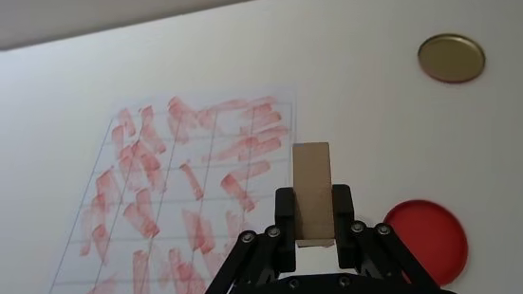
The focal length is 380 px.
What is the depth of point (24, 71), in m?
0.47
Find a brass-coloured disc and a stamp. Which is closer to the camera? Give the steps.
Brass-coloured disc: at (451, 57), depth ≈ 38.7 cm
Stamp: at (312, 181), depth ≈ 15.8 cm
Comparison: 15.8 < 38.7
Closer: stamp
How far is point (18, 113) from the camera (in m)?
0.43
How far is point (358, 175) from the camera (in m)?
0.33
